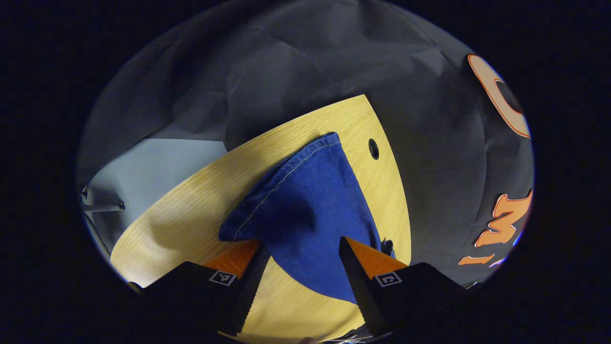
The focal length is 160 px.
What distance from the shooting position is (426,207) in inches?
18.74

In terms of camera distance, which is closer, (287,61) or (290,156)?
(290,156)

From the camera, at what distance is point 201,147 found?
71.7 cm

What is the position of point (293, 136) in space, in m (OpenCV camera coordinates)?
(-0.014, -0.055, 0.188)

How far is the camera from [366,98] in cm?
41.7

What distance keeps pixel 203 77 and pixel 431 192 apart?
3.044 feet

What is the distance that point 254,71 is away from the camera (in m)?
0.360

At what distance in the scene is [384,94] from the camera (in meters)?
0.364

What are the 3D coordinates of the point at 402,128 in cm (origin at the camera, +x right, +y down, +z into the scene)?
(31.0, -16.9, 39.6)

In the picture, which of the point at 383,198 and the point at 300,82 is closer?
the point at 383,198

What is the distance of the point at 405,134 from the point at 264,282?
0.541 metres

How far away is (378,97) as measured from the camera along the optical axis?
385 millimetres

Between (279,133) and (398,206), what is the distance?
1.639 ft

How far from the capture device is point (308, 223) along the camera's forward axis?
173 millimetres

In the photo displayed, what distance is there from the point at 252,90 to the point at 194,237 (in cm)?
52.4

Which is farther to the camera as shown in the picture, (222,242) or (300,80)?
(300,80)

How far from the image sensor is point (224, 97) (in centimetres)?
45.3
